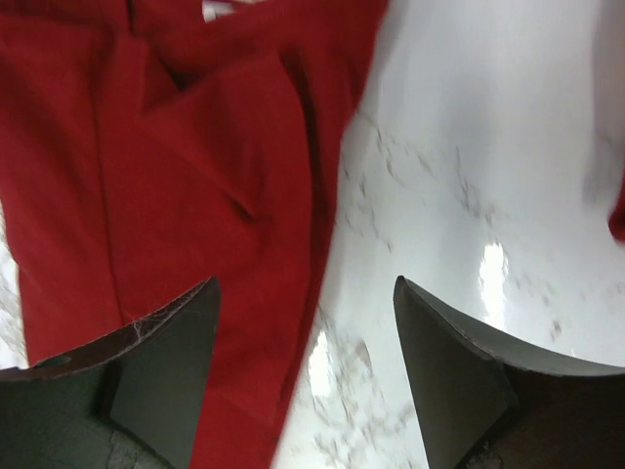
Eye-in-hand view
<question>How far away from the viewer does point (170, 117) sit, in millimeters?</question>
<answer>The depth is 191mm.</answer>
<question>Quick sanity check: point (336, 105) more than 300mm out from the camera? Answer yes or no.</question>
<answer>no</answer>
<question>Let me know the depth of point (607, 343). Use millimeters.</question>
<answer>Estimated at 171mm.</answer>
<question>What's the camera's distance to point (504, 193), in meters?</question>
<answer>I'd say 0.174m.</answer>
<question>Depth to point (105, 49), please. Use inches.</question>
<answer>The camera is 8.3in from point (105, 49).</answer>
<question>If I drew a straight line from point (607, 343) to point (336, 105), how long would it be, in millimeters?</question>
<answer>They're about 166mm apart.</answer>
